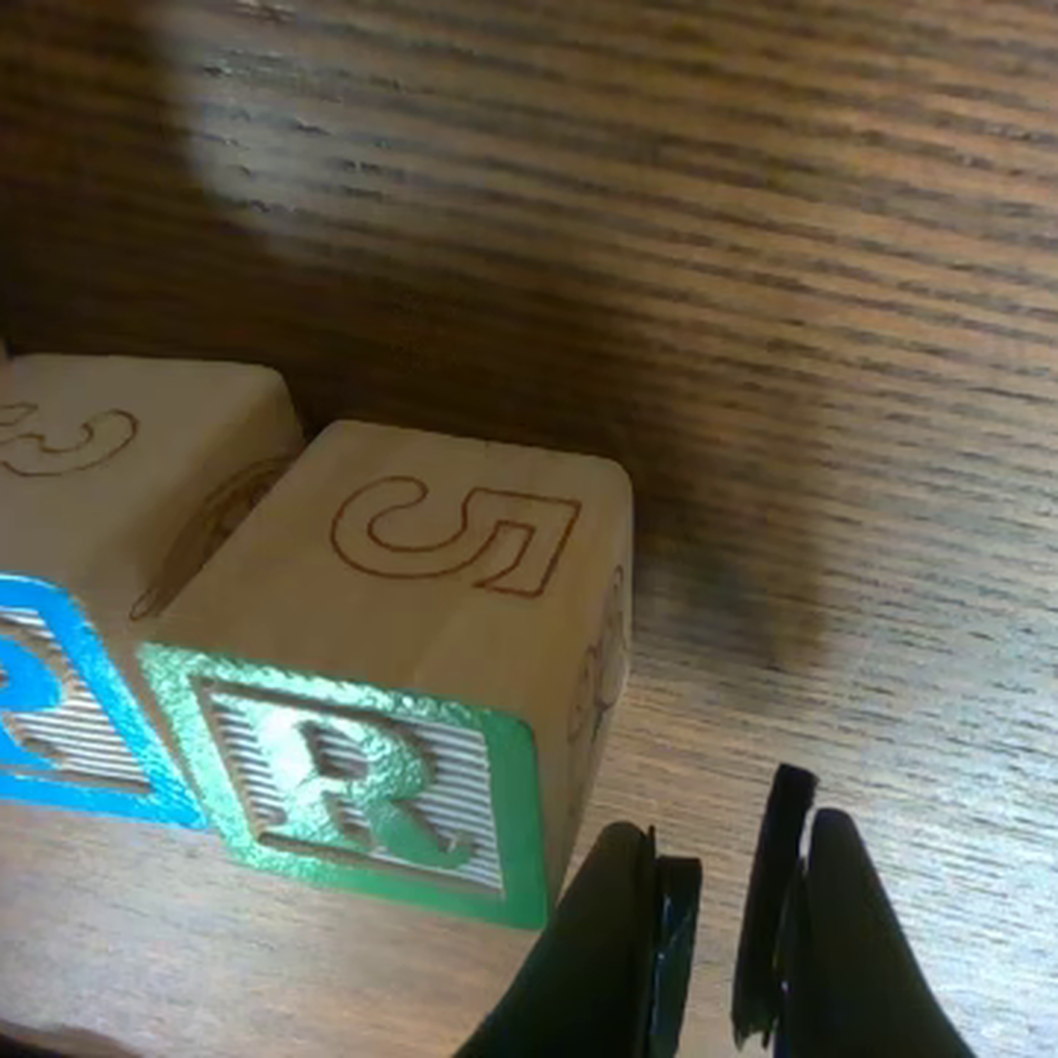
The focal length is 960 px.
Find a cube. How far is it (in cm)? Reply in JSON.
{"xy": [383, 656], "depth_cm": 6.7}
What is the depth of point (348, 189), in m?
0.08
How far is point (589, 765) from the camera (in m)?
0.08
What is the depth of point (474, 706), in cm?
6.5
